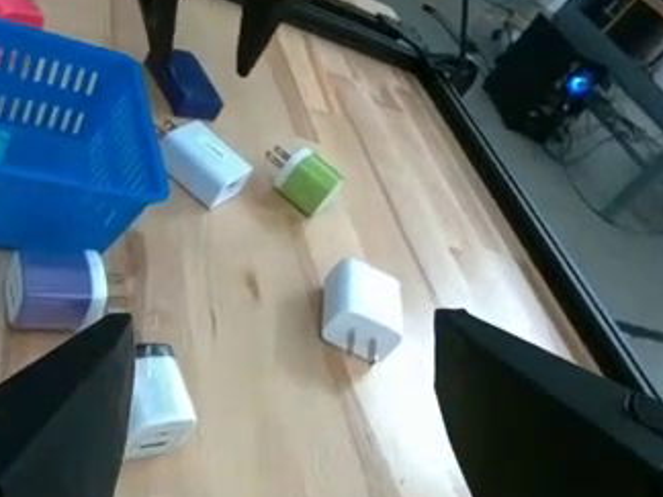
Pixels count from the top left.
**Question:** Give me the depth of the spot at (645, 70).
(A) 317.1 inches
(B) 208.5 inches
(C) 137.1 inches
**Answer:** (C) 137.1 inches

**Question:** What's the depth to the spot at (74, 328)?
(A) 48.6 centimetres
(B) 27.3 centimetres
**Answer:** (B) 27.3 centimetres

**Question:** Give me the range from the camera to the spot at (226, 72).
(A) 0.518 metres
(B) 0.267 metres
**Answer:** (A) 0.518 metres

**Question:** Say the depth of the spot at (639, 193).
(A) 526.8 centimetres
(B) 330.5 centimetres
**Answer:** (B) 330.5 centimetres

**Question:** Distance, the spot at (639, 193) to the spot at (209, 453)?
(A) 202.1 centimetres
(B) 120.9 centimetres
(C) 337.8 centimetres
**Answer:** (C) 337.8 centimetres

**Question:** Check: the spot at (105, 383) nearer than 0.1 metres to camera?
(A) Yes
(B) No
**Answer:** (A) Yes

